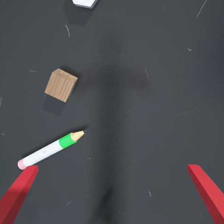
Which is more close to camera, the block at pixel x=60, y=85 or the marker at pixel x=50, y=149?
=> The block.
The spot at x=93, y=90 closer than 0.14 metres to the lens?
=> No.
Find the distance between the spot at x=28, y=77 and the camera. A rough figure will do.
=> Around 0.19 metres.
Is the spot at x=197, y=82 less than 0.5 metres out from the lens?
=> Yes.
What's the camera's distance to the spot at x=56, y=137? A rough figure will do.
=> Around 0.22 metres.
Work out how much farther the spot at x=126, y=157 lies from the camera than the spot at x=171, y=90 does. A rough figure will do.
=> Around 0.03 metres.
